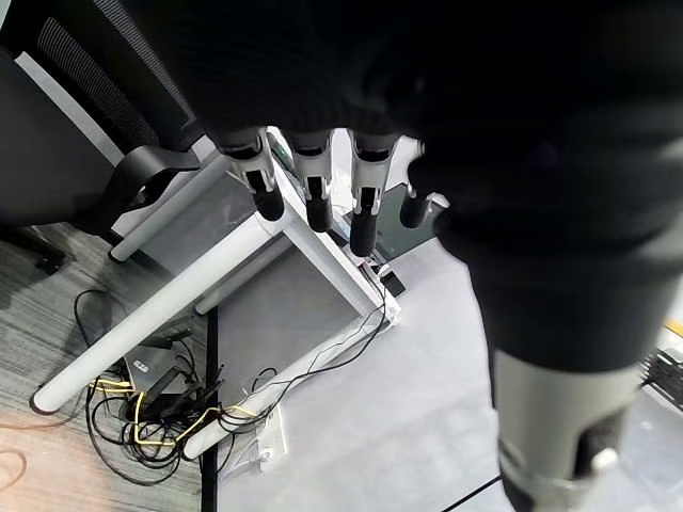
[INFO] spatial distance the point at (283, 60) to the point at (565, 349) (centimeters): 8
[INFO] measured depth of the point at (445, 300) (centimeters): 84
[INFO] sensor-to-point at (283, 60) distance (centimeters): 6
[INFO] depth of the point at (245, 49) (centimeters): 6
